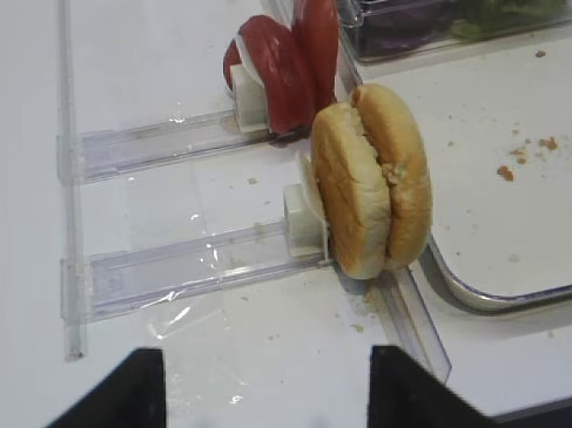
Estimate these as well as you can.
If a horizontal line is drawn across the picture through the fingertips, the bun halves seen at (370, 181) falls above it.
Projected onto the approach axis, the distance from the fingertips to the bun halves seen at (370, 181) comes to 14 centimetres.
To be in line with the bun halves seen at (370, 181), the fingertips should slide 5 centimetres right.
